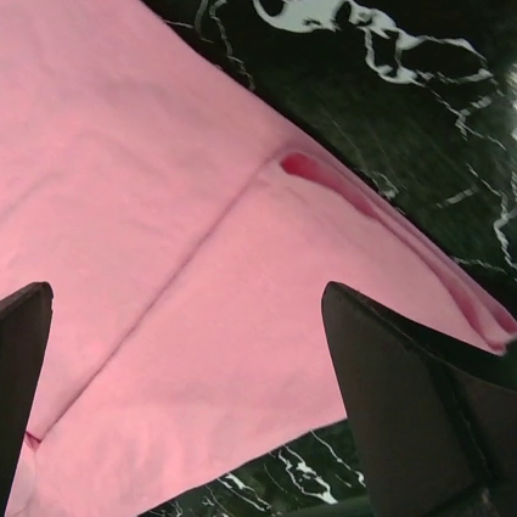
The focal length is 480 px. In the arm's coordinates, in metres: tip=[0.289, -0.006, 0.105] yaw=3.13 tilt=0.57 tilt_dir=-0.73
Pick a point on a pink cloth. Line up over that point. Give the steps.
Pink cloth: at (66, 149)
Where the gripper would land: (271, 188)
Error right in the image: about -0.119 m
Error up in the image: about 0.002 m
Image right, in the arm's axes = (cos(yaw), sin(yaw)) = (cos(3.13), sin(3.13)) = (-1.000, 0.012)
Image up, in the arm's axes = (-sin(yaw), cos(yaw)) = (-0.012, -1.000)
Move = error right * image right + error up * image up = -0.119 * (-1.000, 0.012) + 0.002 * (-0.012, -1.000) = (0.119, -0.003) m
Target = tip + move = (0.289, -0.006) + (0.119, -0.003) = (0.408, -0.009) m
Distance to move = sqrt(0.119^2 + (-0.003)^2) = 0.119 m
Lined up before moving (within 0.02 m)? 0.119 >= 0.02, so no
